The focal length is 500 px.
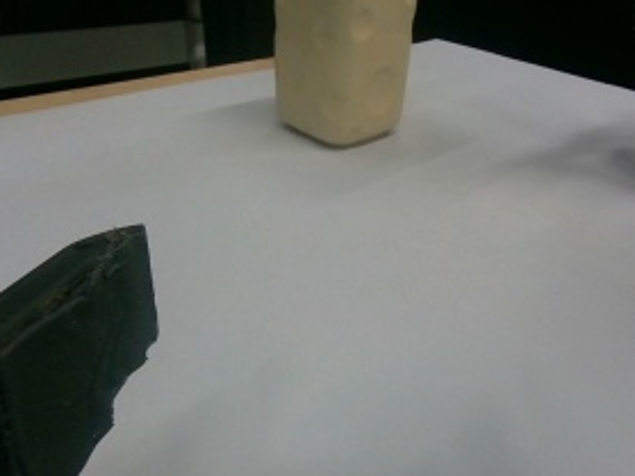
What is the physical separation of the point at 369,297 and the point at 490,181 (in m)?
0.159

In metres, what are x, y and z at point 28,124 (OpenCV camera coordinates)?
(-0.216, -0.086, 0.383)

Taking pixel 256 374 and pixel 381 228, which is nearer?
pixel 256 374

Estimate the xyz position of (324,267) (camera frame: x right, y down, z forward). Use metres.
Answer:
(0.004, 0.015, 0.252)

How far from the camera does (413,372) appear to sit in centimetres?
19.7

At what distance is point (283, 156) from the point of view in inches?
14.05

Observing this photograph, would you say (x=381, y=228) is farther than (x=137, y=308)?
Yes

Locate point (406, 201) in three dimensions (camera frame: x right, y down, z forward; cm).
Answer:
(5.7, -2.3, 31.1)

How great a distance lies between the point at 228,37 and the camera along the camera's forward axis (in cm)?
238.6

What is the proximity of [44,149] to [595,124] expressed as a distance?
462 millimetres

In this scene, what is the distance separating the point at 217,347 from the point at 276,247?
0.074 metres

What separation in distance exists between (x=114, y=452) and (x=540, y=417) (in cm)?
15.1

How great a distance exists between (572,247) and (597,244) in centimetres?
1.7

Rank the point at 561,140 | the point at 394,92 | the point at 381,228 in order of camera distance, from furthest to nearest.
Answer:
the point at 561,140
the point at 394,92
the point at 381,228

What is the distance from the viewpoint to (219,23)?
232.0 centimetres

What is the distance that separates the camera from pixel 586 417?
18.1cm

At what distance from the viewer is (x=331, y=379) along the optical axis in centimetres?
19.3

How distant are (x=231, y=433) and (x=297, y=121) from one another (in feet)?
0.847

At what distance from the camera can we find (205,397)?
0.608 feet

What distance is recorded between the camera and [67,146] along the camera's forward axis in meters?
0.354

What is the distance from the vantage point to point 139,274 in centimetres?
8.4

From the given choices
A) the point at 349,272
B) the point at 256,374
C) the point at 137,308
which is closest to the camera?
the point at 137,308

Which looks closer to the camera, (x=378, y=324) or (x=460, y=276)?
(x=378, y=324)
